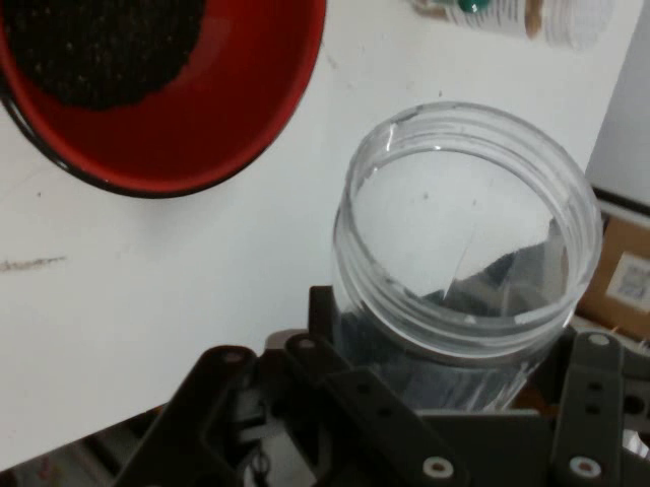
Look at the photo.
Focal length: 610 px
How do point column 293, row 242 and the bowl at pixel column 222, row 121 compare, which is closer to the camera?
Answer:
The bowl at pixel column 222, row 121.
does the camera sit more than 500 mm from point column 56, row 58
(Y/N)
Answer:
N.
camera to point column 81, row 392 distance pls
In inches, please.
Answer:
13.9 in.
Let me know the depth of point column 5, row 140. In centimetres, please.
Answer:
26.9 cm.
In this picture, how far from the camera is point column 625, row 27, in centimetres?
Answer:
73.4 cm.
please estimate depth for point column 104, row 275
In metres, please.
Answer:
0.333 m.
